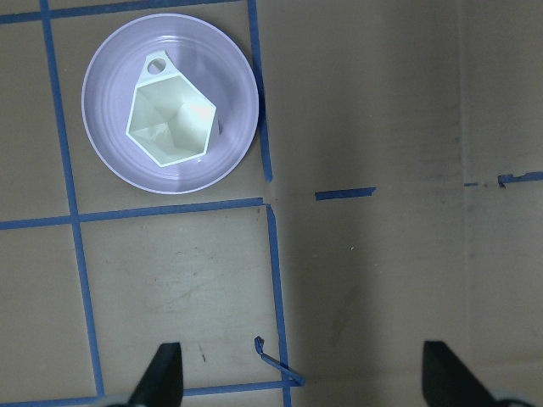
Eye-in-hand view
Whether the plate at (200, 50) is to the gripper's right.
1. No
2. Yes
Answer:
1
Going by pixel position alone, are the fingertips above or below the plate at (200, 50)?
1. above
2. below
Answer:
2
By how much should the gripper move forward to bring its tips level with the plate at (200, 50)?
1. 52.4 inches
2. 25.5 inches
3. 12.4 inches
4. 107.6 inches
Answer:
3
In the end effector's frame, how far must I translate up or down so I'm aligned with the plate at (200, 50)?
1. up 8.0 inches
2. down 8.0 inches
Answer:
1
